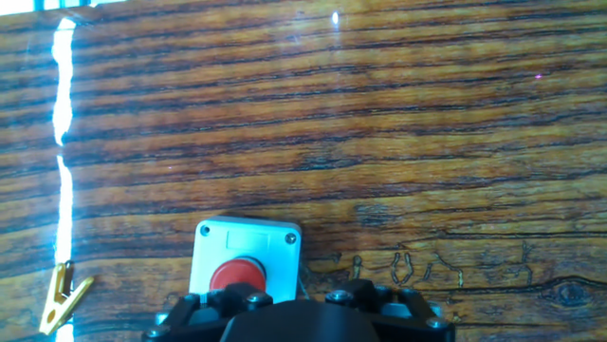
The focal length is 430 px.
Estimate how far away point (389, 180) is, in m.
0.355
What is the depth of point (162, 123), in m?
0.358
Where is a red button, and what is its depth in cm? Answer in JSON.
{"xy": [239, 270], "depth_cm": 25.6}
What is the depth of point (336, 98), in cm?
35.7
